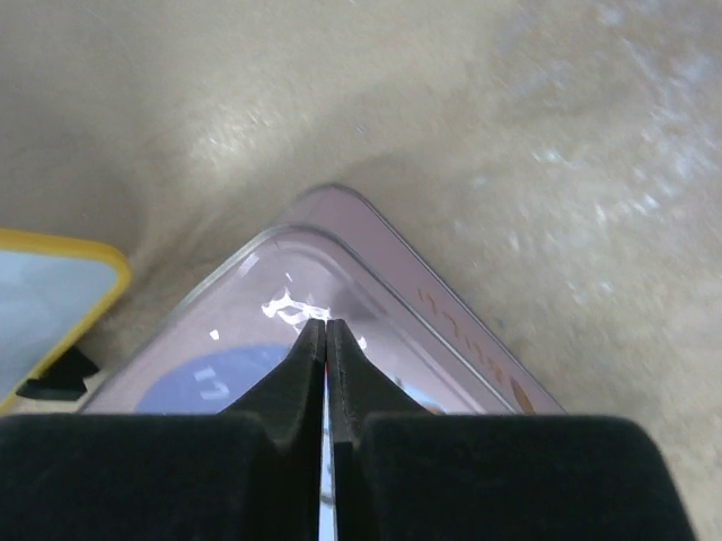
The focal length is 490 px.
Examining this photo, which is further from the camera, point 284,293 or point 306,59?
point 306,59

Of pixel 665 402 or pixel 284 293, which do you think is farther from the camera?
pixel 665 402

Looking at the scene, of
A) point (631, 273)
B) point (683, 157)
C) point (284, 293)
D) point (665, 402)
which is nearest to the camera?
point (284, 293)

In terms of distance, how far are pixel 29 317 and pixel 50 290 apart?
1.9cm

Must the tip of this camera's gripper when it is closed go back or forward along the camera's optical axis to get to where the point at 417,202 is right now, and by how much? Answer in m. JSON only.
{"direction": "forward", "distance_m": 0.049}

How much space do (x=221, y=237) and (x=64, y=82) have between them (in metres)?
0.09

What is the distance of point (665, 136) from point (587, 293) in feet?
0.21

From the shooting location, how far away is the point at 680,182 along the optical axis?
18.0 centimetres

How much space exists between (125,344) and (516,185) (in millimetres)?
210

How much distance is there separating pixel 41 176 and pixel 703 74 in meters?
0.27

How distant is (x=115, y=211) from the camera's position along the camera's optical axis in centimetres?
22.1

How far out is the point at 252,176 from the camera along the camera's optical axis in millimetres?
204

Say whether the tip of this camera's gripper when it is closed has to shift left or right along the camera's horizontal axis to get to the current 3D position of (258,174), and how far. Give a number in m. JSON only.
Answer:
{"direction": "left", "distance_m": 0.032}

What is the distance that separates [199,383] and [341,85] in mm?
123

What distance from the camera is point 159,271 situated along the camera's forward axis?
0.23 m

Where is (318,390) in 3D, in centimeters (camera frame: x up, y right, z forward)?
(-2.4, -0.8, 9.5)

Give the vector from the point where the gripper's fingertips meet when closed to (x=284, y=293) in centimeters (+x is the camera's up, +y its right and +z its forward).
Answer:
(1.0, -1.4, 0.6)

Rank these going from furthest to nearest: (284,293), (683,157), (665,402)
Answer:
(665,402), (683,157), (284,293)

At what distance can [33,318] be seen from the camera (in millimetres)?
187

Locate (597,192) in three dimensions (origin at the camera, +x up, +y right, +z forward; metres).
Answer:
(0.029, 0.087, 0.186)

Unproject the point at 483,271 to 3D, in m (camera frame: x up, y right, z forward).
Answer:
(0.000, 0.050, 0.207)

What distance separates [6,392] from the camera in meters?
0.23

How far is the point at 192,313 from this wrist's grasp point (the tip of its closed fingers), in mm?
50

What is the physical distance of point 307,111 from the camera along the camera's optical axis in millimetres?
189

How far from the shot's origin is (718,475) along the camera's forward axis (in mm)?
233

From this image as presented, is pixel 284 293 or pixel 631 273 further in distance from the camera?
pixel 631 273

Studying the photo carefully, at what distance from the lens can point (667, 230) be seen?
188mm
